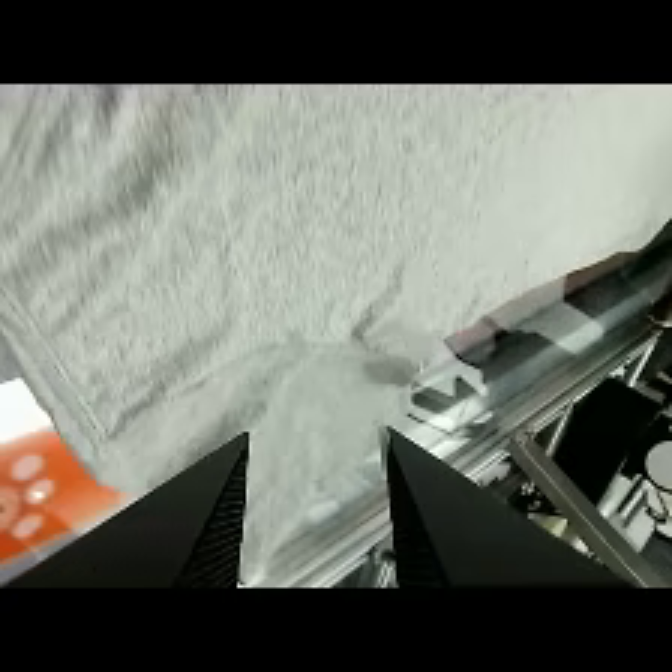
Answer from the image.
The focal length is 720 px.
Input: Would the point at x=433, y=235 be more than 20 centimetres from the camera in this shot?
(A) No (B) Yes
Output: B
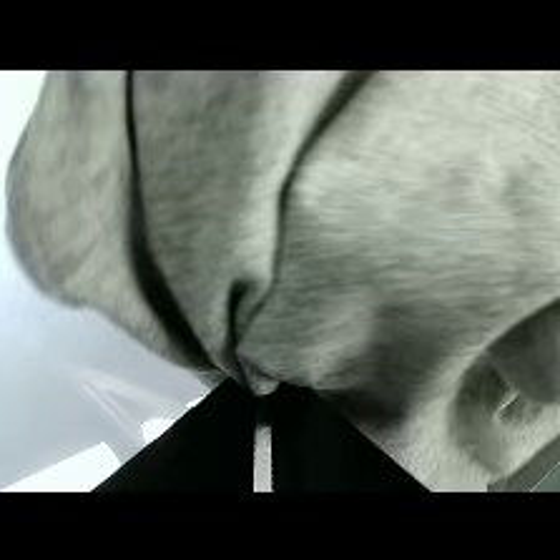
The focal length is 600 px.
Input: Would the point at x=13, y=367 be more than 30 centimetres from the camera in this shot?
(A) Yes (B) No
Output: B
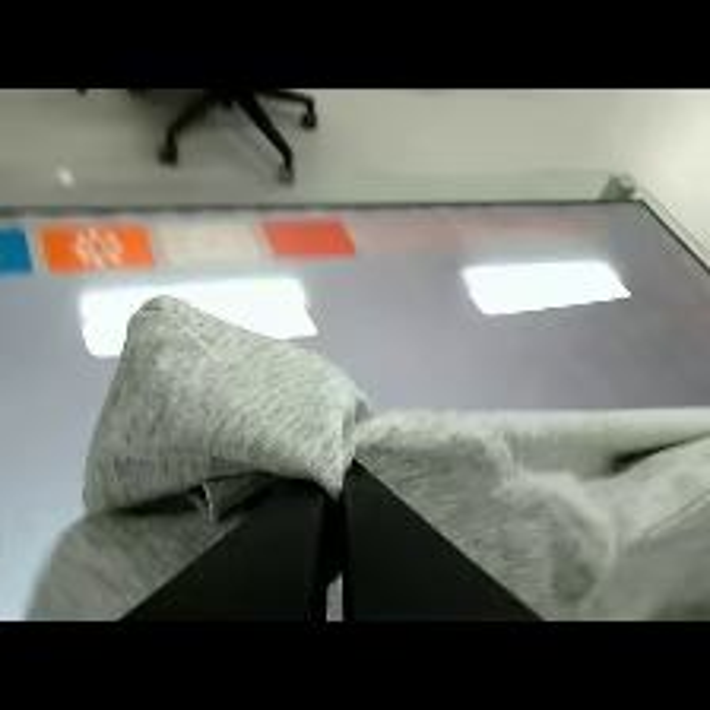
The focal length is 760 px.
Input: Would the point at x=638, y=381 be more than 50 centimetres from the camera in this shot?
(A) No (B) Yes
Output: B
